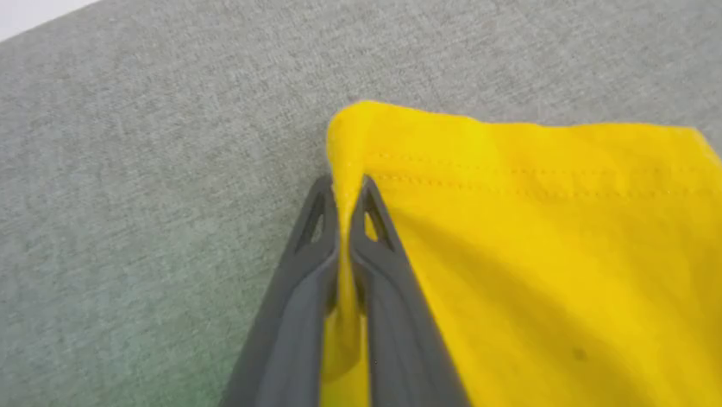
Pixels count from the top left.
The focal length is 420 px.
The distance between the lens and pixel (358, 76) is 11 centimetres.
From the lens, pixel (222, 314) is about 9 centimetres away.
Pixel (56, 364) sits 9 centimetres from the camera.
